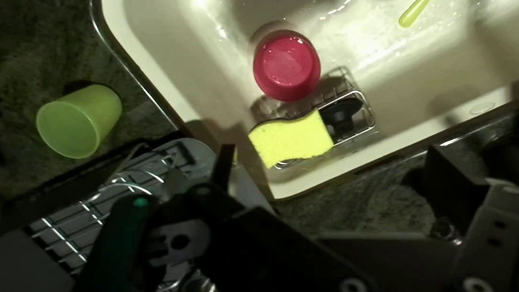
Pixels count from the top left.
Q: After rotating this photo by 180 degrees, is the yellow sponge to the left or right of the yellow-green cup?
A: Left
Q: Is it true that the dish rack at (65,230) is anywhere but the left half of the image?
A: No
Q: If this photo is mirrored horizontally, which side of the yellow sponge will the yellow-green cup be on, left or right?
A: Right
